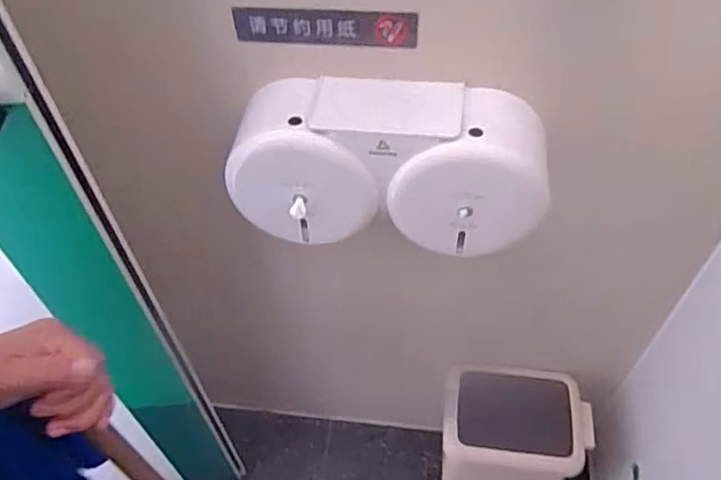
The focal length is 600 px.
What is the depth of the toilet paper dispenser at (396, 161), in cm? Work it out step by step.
Edge pixels: (225, 163), (549, 179)
Actual size: about 38.2 cm
Size in the image = sqrt((549 - 225)^2 + (179 - 163)^2) = 324 px
Depth = focal length * actual size / size in the image = 600 * 38.2 / 324 = 70.7 cm
